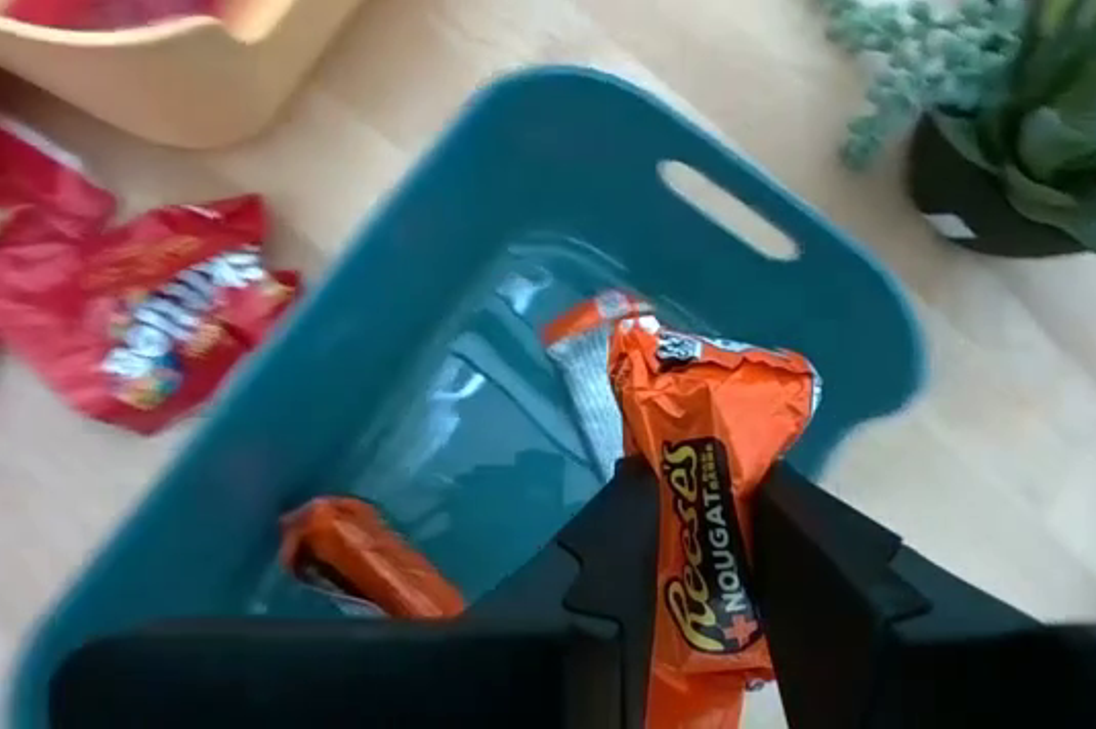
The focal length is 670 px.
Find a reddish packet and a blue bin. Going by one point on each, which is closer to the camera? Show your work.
Reddish packet: pixel (132, 310), depth: about 19.5 cm
Blue bin: pixel (400, 408), depth: about 22.1 cm
Compare the depths: 19.5 < 22.1
Answer: reddish packet
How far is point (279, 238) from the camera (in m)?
0.23
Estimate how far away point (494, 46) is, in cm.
25.9
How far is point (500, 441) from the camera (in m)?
0.23
